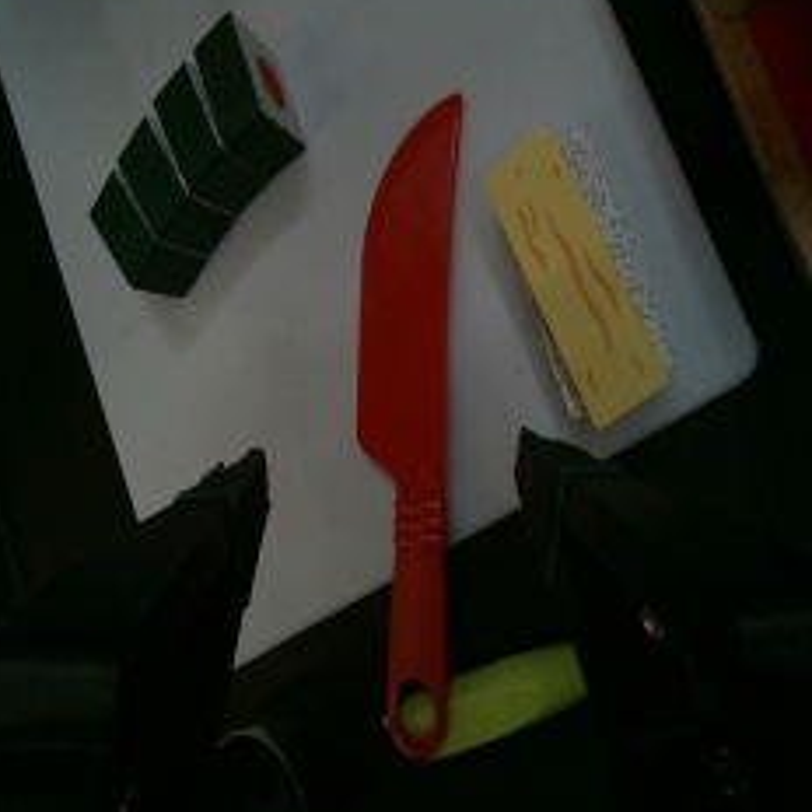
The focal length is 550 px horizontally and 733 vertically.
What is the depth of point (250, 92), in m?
0.208
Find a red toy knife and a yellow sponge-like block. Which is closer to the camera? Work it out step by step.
Red toy knife: at (404, 393), depth ≈ 21.9 cm
Yellow sponge-like block: at (582, 271), depth ≈ 17.0 cm
Compare the depths: 17.0 < 21.9
Answer: yellow sponge-like block
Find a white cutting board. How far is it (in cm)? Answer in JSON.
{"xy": [302, 446], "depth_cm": 24.0}
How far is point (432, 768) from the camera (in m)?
0.225
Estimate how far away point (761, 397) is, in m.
0.177
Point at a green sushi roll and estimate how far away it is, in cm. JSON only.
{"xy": [194, 173], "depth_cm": 21.7}
